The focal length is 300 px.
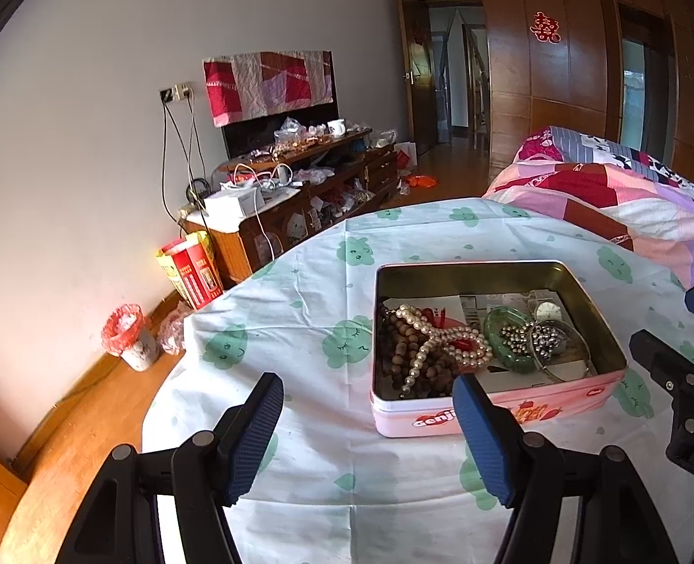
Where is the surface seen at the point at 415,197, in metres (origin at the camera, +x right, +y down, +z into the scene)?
(0.493, -0.622, 2.128)

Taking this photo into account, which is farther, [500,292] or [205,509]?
[500,292]

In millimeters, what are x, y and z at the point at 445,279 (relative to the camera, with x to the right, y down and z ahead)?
(95, -3, 285)

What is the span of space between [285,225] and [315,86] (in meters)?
0.96

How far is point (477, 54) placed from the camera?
9.840ft

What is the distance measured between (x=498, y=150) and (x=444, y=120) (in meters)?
1.46

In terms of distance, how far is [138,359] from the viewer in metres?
1.02

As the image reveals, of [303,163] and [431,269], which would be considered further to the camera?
[303,163]

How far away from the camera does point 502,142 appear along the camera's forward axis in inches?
99.25

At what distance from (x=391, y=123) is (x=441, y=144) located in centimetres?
142.4

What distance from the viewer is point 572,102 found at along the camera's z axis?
1.84m

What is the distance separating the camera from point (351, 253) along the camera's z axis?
1.256 ft

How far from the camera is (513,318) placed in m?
0.25

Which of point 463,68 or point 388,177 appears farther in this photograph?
point 463,68

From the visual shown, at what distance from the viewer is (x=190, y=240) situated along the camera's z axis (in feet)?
4.06

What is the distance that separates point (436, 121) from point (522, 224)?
3.77m

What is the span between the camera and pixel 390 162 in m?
2.01

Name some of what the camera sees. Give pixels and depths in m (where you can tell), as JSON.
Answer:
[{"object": "red box", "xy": [191, 269], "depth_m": 1.197}, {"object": "watch", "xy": [547, 311], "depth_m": 0.234}, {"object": "green bangle", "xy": [504, 341]}, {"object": "pearl necklace", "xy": [433, 338]}, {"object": "pink tin", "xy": [436, 422], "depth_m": 0.173}, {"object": "small bin", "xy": [129, 338], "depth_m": 0.953}]
